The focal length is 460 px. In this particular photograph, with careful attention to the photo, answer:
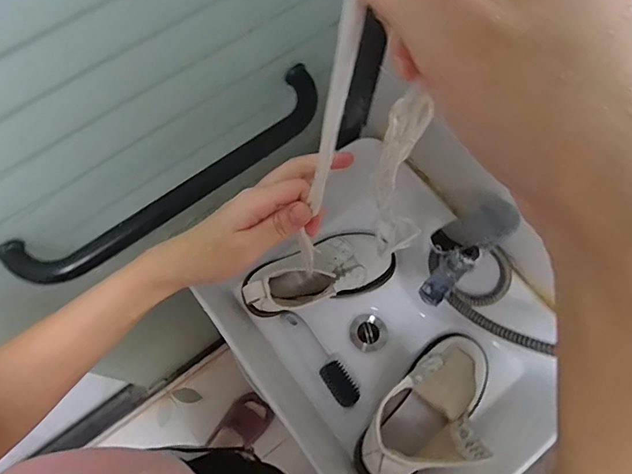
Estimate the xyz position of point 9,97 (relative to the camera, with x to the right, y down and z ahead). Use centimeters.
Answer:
(-22.2, -10.1, 31.4)

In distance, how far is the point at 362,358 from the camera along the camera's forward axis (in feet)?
2.305

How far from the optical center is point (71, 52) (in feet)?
1.056

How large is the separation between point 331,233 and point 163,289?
0.450 meters

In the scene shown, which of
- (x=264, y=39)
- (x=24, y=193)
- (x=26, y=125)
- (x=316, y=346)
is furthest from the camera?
(x=316, y=346)

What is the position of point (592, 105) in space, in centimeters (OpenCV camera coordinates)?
(6.1, -2.9, 10.7)

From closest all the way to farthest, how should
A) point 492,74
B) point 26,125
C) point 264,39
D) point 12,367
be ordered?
1. point 492,74
2. point 12,367
3. point 26,125
4. point 264,39

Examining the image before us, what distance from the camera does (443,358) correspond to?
639mm

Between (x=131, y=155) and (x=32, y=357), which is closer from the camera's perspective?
(x=32, y=357)

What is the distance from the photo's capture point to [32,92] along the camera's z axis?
324 mm

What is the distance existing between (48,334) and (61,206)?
176mm

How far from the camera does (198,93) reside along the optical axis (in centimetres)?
44.6

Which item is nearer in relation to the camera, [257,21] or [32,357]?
[32,357]

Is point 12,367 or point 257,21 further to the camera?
point 257,21

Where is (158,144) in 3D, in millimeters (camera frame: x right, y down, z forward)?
(-164, -96, 464)

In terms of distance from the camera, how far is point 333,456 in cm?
66.0

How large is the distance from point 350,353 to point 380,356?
4.5 centimetres

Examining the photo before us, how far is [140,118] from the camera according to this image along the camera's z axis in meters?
0.417

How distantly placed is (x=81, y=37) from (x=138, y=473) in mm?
372

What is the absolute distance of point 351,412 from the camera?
67.3cm

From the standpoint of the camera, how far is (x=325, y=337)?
2.329 ft

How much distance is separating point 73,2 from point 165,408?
1196 millimetres

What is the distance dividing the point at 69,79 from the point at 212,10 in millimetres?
130
